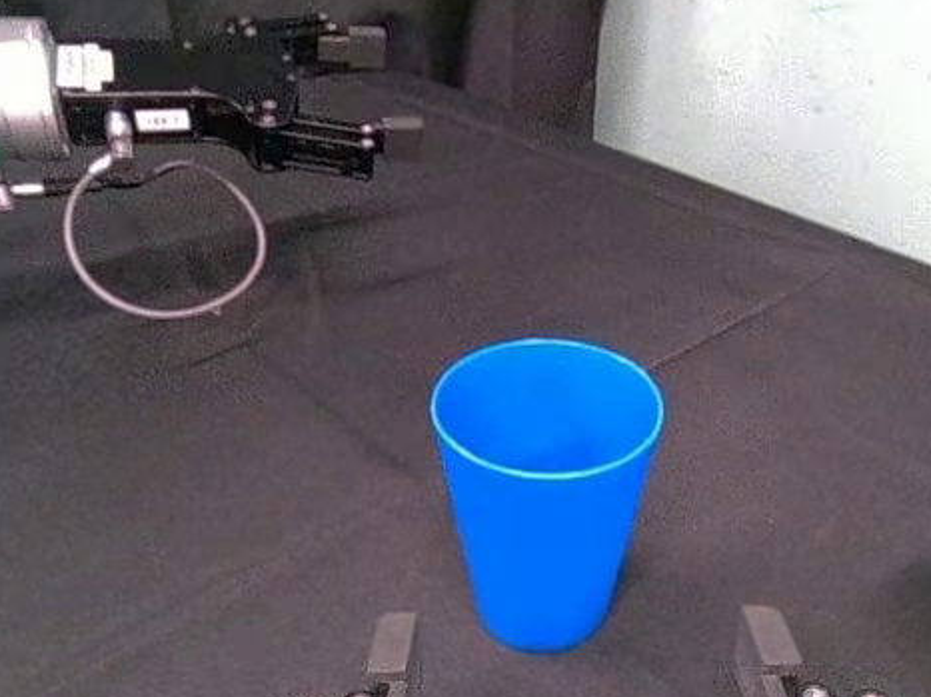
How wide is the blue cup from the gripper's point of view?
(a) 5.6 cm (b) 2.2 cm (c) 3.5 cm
(a)

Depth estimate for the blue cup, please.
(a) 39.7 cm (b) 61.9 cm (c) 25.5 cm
(c)

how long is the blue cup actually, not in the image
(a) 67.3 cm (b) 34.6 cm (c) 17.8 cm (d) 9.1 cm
(d)

